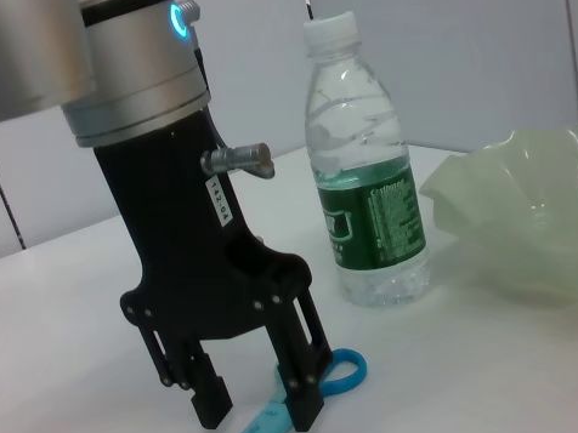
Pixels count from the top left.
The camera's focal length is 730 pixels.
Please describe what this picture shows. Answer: A black and silver robotic gripper is positioned over a blue-handled tool on a white surface, with a green-labelled plastic bottle and a pale, wavy-edged bowl nearby.
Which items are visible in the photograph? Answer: Robotic gripper, plastic bottle, blue-handled tool, pale wavy-edged bowl
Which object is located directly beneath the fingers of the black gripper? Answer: A blue-handled tool
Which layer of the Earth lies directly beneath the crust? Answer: The mantle
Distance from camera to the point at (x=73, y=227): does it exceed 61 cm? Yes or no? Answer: yes
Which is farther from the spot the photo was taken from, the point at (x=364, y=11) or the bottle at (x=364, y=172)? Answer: the point at (x=364, y=11)
